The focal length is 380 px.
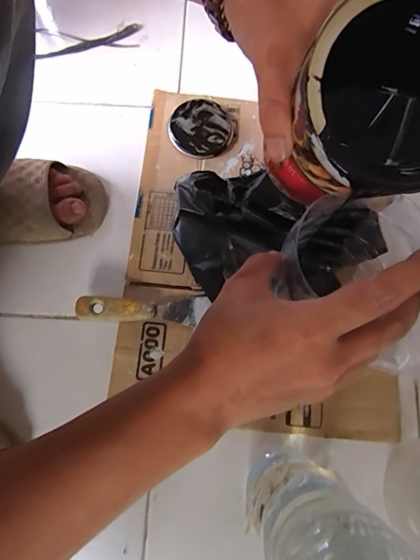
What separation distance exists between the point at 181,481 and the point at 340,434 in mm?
183

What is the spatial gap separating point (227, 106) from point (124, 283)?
0.282m

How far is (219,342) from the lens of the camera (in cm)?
20.8

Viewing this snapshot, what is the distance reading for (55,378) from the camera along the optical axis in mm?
435

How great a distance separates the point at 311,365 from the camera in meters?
0.193

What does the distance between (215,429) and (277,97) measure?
184 mm

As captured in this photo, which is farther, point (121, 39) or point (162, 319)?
point (121, 39)

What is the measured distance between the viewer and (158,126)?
1.664 ft

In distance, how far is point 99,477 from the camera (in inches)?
7.20

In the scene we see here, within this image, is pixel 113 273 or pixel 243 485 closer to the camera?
pixel 243 485

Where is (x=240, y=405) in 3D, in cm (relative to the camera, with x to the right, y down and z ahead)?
(1.7, 6.8, 20.5)

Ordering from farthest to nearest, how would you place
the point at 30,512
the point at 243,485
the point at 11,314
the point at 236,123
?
the point at 236,123 → the point at 11,314 → the point at 243,485 → the point at 30,512

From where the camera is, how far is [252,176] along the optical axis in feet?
1.520

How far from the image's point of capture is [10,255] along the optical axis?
46.1cm

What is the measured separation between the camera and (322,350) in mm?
191

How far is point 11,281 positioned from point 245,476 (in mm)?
354

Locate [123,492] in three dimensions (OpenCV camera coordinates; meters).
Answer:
(-0.043, 0.105, 0.187)

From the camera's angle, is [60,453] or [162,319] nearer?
[60,453]

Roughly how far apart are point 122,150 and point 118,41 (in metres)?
0.185

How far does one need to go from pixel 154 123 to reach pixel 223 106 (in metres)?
0.097

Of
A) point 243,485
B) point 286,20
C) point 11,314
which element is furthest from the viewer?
point 11,314

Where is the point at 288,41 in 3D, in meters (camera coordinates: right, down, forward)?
(0.041, -0.125, 0.199)

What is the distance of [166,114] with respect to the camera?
51.1 centimetres
